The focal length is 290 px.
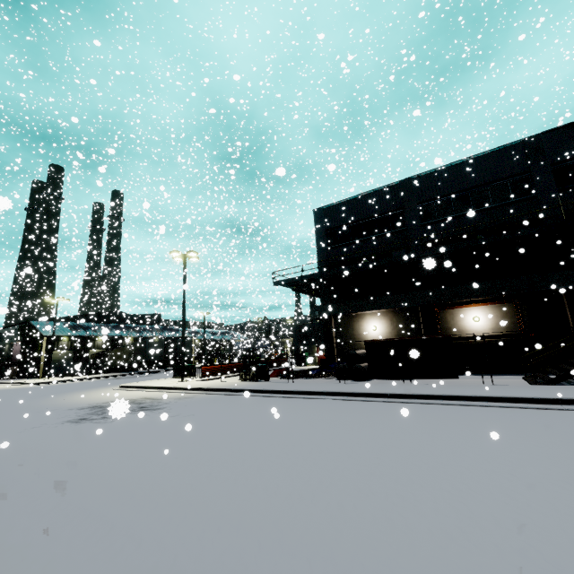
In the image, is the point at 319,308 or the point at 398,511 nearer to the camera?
the point at 398,511

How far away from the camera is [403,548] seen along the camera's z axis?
120 inches

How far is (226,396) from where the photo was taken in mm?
14508

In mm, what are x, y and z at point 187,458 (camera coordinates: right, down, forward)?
(-2104, 3647, 6094)

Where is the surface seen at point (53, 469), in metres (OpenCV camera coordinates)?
(-4.83, 3.77, 5.93)

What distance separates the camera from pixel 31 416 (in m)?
12.1

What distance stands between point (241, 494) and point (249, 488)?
205 mm

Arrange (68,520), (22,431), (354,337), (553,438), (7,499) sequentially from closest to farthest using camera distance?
(68,520) < (7,499) < (553,438) < (22,431) < (354,337)

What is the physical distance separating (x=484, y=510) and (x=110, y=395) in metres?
19.6

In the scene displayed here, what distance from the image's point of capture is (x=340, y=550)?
10.1 ft

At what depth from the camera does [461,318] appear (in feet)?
65.6

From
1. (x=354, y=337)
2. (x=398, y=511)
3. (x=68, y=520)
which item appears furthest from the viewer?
(x=354, y=337)

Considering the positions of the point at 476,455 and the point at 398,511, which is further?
the point at 476,455

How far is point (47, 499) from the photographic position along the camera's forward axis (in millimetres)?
4648

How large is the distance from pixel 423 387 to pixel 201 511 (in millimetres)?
10922

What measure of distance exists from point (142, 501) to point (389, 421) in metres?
6.40

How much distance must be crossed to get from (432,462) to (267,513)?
321 cm

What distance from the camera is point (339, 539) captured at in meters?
3.25

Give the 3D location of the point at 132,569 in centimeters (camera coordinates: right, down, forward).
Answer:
(-160, 292, 297)

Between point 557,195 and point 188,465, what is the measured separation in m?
24.4

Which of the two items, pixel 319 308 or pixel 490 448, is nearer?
pixel 490 448

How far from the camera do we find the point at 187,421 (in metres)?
9.49

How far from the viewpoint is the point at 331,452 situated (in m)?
5.98
